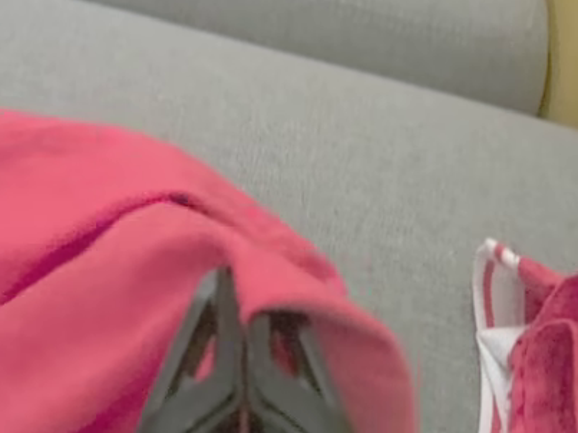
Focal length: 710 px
Prompt: Depth to the surface at (478, 374), please.
1: 28.7 centimeters
2: 7.5 centimeters
3: 14.7 centimeters
Response: 1

Prompt: what is distance of the surface at (36, 274) to the camera
1: 27.7 centimeters
2: 13.0 centimeters
3: 18.9 centimeters
4: 8.9 centimeters
Response: 3

Prompt: Need depth of the surface at (267, 103) from the camera.
1: 65.8 centimeters
2: 37.1 centimeters
Response: 2

